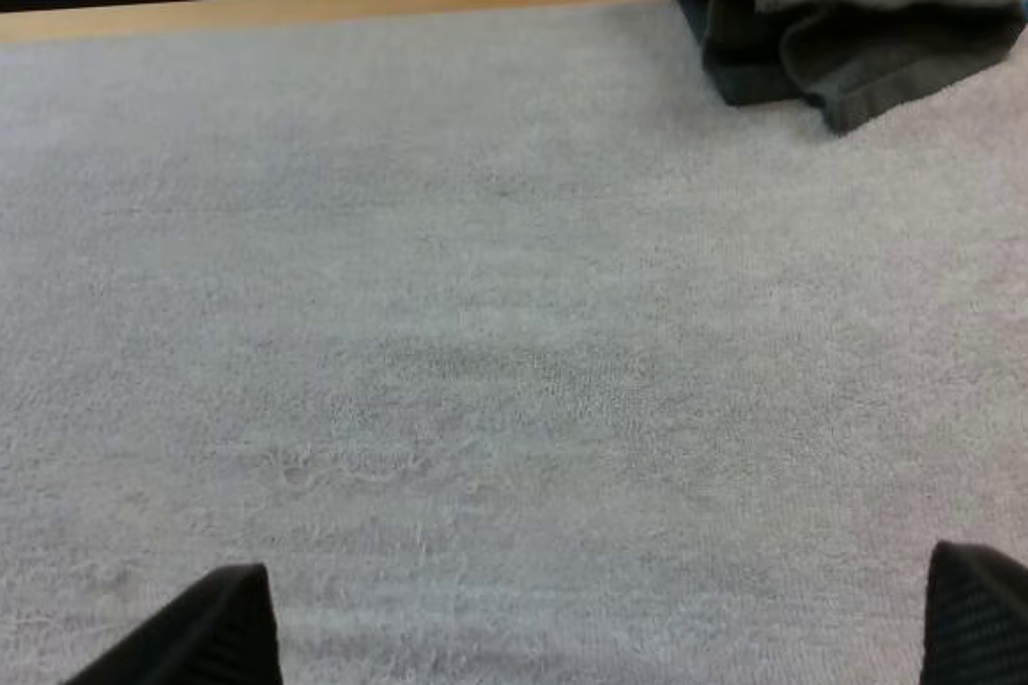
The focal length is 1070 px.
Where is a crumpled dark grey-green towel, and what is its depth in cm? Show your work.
Pixel: (846, 29)
Edge pixels: (701, 46), (1011, 46)
Size in the image = 1011 - 701 = 310 px
Actual size ~ 16.2 cm
Depth = focal length * actual size / size in the image = 1070 * 16.2 / 310 = 55.9 cm
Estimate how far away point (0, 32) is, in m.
0.754
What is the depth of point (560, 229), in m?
0.523
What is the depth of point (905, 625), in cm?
35.3
